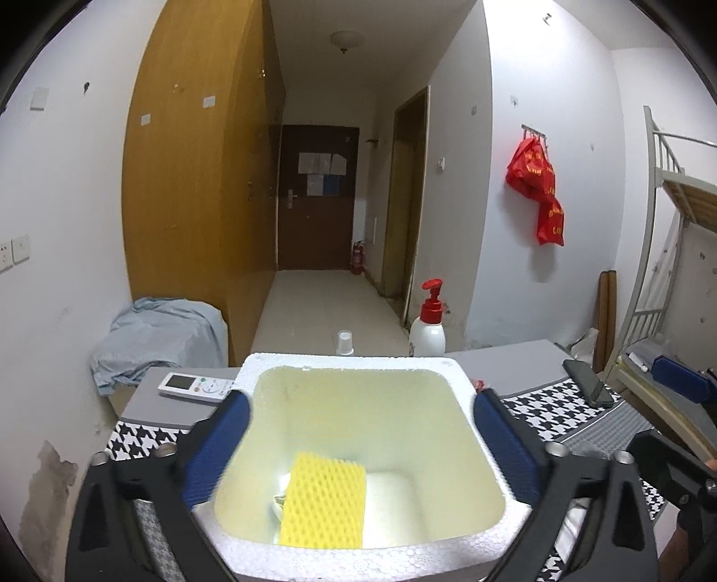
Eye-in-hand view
The distance from the camera to the spot at (x=307, y=344) is 79.3 inches.
The direct distance between the remote at (x=195, y=386) and the spot at (x=307, y=344) works out to 65.2 inches.
From where the picture was taken, the small spray bottle at (x=345, y=343) is about 13.1 inches away.
The straight-line distance between the small spray bottle at (x=345, y=343) and the white styrofoam box at (x=354, y=364) is 4.6 inches.
The range from the camera to the phone at (x=587, y=388) is 15.7 inches.
The distance between the camera and the spot at (x=177, y=193) comes out to 38.9 inches.
The camera is separated from the white styrofoam box at (x=354, y=364) by 8.6 inches.
